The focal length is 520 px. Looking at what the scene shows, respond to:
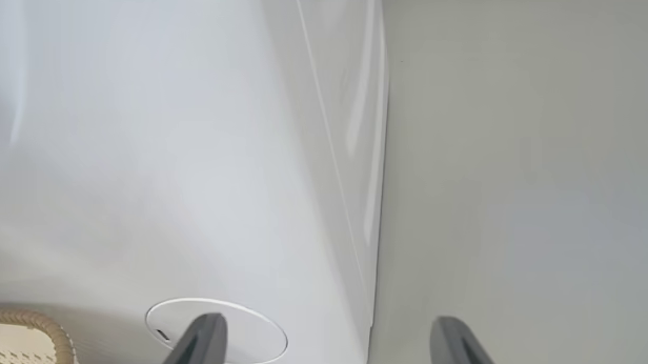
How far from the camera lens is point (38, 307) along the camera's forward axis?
1.222 ft

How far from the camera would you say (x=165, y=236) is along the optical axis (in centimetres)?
29.0

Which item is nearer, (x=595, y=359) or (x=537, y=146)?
(x=595, y=359)

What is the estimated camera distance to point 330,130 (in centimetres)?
27.6

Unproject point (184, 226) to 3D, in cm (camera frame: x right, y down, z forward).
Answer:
(-7.7, 2.5, 28.2)

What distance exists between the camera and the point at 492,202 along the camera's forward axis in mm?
509

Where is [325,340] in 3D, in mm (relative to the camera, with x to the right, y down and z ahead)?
(2, 115, 358)

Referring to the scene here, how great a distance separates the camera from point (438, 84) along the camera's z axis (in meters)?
0.66

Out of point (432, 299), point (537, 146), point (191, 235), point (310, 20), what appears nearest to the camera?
point (310, 20)

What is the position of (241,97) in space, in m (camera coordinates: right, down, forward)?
(-0.034, -0.034, 0.218)

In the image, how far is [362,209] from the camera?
393 millimetres

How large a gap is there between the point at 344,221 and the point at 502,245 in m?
0.23

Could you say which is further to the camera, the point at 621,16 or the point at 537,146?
the point at 621,16

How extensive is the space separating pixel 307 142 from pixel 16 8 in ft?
0.42

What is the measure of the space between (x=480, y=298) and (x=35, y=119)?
361mm

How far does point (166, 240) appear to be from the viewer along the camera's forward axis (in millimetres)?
293

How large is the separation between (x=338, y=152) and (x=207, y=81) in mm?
99

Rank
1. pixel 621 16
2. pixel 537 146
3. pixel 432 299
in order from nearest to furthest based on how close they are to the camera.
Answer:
1. pixel 432 299
2. pixel 537 146
3. pixel 621 16

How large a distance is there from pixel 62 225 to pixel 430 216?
13.33 inches

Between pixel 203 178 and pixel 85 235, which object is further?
pixel 85 235

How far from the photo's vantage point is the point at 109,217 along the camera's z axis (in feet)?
0.93

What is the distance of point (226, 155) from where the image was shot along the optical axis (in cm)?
24.2

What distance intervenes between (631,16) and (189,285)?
25.21 inches
